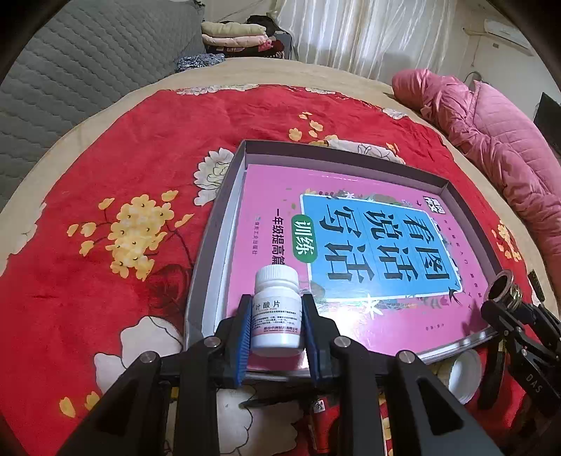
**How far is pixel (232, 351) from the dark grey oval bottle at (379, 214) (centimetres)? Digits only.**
No dark grey oval bottle in this image.

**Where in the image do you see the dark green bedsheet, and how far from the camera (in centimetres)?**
No dark green bedsheet in this image.

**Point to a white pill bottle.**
(276, 310)

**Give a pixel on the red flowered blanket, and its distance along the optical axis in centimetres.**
(105, 175), 19.4 cm

